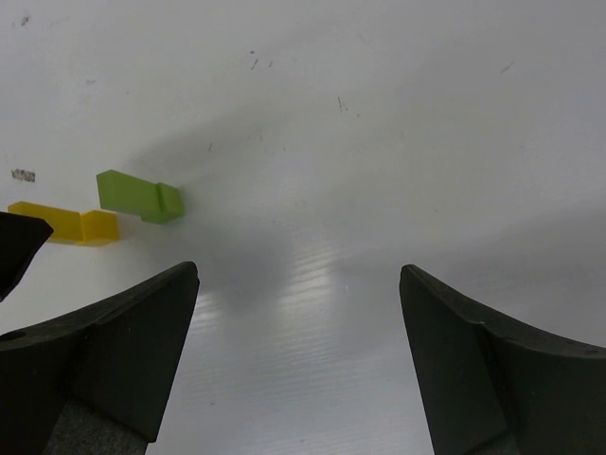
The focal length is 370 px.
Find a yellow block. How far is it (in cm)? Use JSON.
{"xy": [99, 225], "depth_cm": 31.4}
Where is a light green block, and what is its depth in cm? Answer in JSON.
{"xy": [171, 204], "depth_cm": 30.4}
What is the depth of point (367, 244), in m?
0.278
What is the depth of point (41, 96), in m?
0.372
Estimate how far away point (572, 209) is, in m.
0.248
